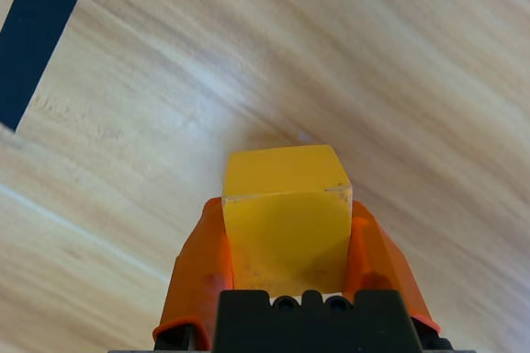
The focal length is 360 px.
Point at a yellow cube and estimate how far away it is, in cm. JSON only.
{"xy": [287, 195], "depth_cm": 11.0}
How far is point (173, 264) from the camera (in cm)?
18.4
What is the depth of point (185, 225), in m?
0.176
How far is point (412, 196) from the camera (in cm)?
17.2
